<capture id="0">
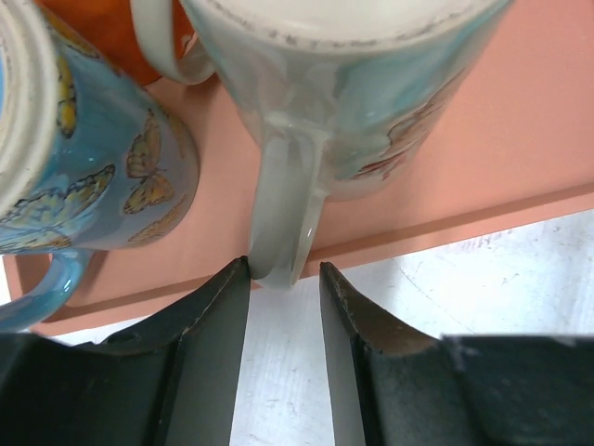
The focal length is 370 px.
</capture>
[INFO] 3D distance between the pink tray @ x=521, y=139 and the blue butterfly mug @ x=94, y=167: 19.9 centimetres.
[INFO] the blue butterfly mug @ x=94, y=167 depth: 11.2 centimetres.
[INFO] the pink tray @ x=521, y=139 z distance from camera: 19.0 centimetres.
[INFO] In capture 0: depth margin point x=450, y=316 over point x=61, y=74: 11.0 centimetres.
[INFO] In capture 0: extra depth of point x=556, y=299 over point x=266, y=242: 6.8 centimetres.
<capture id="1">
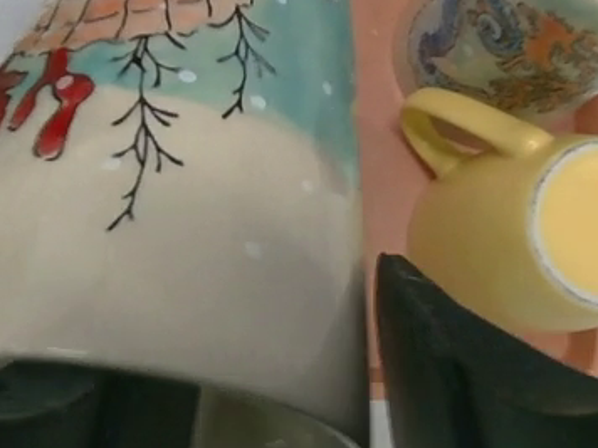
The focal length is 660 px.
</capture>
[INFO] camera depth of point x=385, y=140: 31.5 centimetres.
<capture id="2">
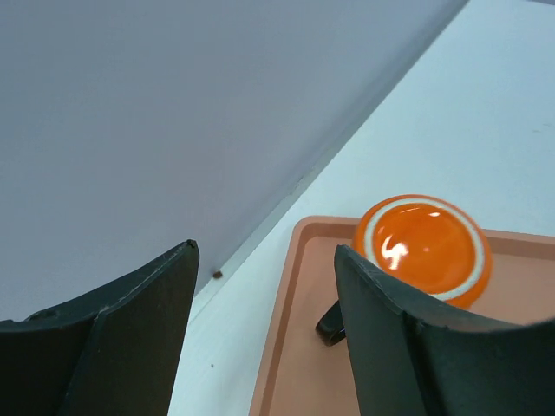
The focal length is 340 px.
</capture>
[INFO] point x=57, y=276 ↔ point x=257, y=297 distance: 15.9 centimetres.
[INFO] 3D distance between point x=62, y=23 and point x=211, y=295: 24.3 centimetres.
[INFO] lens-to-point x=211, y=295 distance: 32.4 centimetres.
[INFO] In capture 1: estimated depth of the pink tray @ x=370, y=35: 31.8 centimetres.
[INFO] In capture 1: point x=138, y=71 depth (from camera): 10.5 centimetres.
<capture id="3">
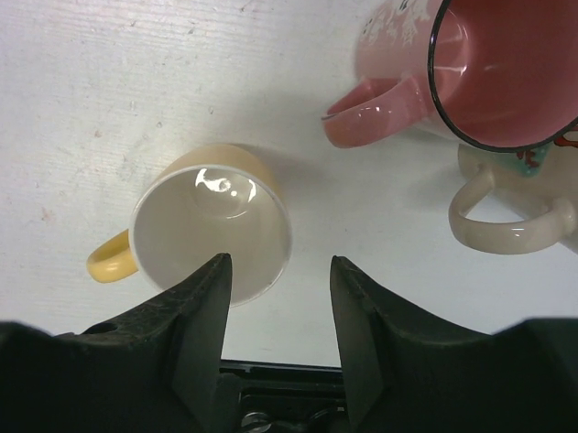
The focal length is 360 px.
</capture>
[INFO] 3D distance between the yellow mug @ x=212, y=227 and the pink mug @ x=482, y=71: 21.3 centimetres.
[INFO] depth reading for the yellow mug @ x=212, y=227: 26.7 centimetres.
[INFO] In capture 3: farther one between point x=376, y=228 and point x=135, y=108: Point x=376, y=228.
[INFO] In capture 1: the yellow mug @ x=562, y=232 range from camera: 20.8 centimetres.
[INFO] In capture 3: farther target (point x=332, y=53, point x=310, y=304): Point x=310, y=304.
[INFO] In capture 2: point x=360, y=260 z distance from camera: 11.8 centimetres.
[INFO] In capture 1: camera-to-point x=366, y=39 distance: 31.8 centimetres.
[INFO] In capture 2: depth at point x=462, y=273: 19.0 centimetres.
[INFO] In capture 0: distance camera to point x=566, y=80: 18.7 centimetres.
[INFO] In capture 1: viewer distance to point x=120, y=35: 11.0 centimetres.
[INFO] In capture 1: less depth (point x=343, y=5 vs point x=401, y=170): Point x=343, y=5.
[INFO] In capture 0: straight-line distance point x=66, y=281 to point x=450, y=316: 20.4 centimetres.
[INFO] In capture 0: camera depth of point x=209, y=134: 20.3 centimetres.
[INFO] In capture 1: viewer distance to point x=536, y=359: 8.8 centimetres.
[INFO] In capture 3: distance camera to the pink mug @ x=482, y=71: 23.4 centimetres.
